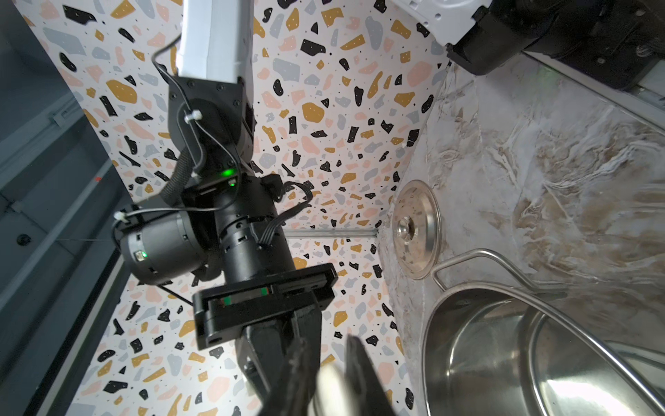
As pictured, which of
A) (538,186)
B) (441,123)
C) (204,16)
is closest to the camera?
(204,16)

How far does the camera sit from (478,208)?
1.406 feet

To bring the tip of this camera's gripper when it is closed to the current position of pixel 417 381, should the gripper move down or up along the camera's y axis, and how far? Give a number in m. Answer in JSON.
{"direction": "down", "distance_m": 0.350}

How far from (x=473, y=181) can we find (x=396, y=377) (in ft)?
1.945

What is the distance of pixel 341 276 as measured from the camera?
901 millimetres

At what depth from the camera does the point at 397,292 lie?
0.727 metres

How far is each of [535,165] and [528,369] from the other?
0.877ft

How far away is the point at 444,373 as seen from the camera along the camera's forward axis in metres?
0.320

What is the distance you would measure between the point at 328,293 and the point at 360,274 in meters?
0.761

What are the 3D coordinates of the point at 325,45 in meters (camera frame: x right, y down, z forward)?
(-0.007, -0.373, 0.543)

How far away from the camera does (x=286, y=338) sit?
14.4cm

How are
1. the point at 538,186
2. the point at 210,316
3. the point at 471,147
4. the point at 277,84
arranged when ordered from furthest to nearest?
the point at 277,84 > the point at 471,147 > the point at 538,186 > the point at 210,316

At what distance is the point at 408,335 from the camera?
0.655 m

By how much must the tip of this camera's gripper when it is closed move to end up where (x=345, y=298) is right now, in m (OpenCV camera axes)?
(0.062, 0.231, 0.758)

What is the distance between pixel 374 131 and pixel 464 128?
0.901ft

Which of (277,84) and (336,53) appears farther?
(277,84)

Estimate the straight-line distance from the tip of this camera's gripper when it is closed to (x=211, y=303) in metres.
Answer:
0.075

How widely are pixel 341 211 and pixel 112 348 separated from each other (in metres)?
0.824

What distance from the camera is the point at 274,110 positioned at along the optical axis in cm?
63.8

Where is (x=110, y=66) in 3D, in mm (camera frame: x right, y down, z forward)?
(-510, -329, 545)

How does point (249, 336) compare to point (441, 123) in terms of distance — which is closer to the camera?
point (249, 336)

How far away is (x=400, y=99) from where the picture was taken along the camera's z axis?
63.5cm

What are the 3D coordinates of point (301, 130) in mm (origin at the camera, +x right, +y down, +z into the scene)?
(-80, -235, 681)

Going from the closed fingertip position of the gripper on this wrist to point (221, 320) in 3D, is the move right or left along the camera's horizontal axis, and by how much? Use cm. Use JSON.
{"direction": "left", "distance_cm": 5.9}

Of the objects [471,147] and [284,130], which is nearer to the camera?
[471,147]

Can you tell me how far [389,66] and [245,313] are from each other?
2.074ft

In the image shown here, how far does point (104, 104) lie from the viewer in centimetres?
60.2
